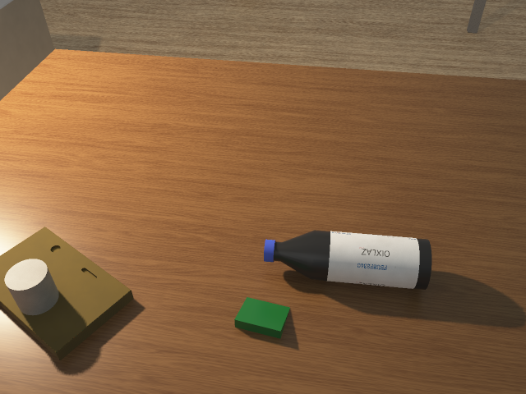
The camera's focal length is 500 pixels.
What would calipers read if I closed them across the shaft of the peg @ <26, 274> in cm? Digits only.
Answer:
4.9
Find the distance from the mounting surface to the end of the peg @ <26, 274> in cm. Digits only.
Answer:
5.0
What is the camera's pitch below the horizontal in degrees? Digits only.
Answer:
42
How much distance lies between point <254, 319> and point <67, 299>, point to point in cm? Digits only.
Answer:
24.1
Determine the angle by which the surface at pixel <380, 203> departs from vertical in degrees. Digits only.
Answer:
90
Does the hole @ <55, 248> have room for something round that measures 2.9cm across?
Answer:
No
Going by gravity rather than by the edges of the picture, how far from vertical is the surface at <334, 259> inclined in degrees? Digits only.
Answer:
41
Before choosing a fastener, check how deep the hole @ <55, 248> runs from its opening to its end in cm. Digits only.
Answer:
0.4
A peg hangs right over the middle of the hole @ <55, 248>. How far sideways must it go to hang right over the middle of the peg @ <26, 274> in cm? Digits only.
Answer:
8.7
